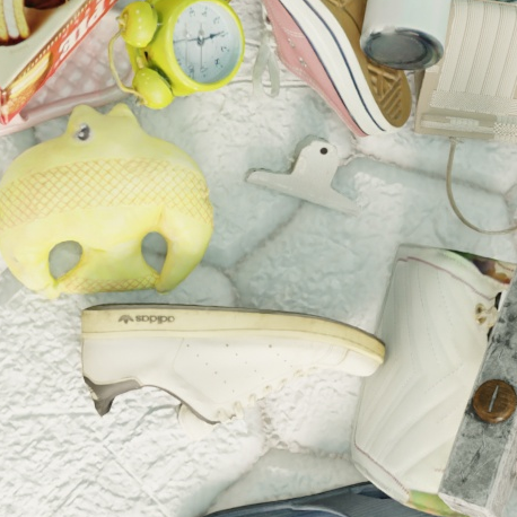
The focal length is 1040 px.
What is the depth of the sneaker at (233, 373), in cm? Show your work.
Edge pixels: (81, 348), (382, 364)
Physical size across the view ~ 23.4 cm
Apparent size = sqrt((382 - 81)**2 + (364 - 348)**2) = 301 px
Depth = focal length * physical size / apparent size = 1040 * 23.4 / 301 = 80.9 cm
